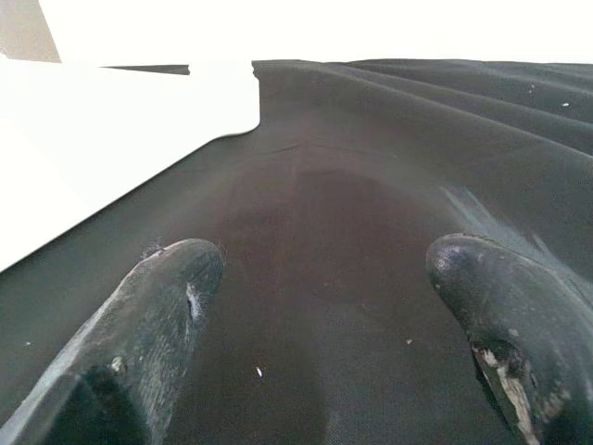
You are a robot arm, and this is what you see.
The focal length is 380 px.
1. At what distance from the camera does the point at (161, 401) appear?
~0.066 m
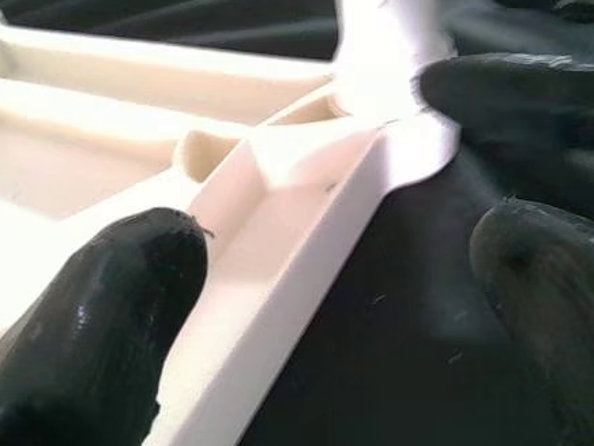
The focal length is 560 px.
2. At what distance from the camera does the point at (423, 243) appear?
~0.234 m
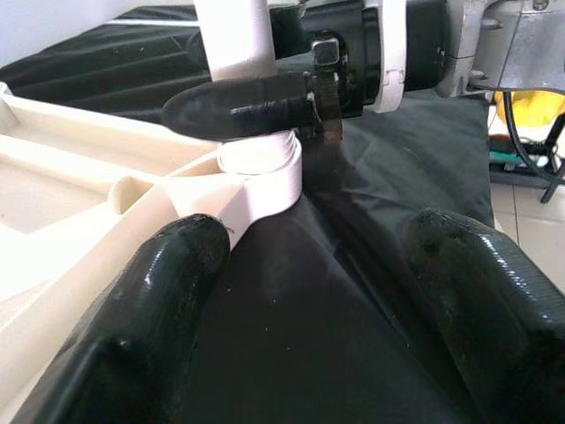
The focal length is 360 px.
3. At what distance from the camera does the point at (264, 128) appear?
~0.171 m
